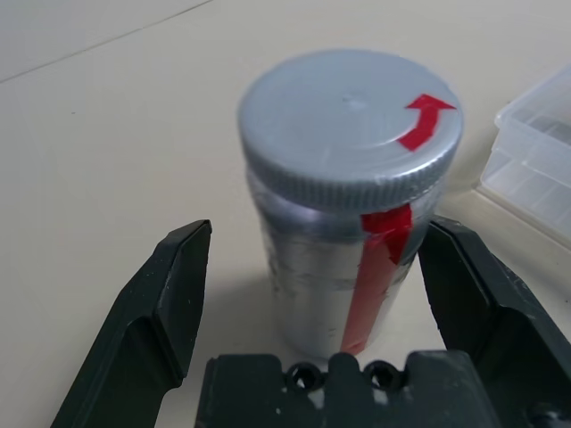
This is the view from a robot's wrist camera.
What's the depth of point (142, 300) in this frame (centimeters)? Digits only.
8.2
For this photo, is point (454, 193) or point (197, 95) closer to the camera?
point (454, 193)
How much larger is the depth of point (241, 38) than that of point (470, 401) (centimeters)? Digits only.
29.2
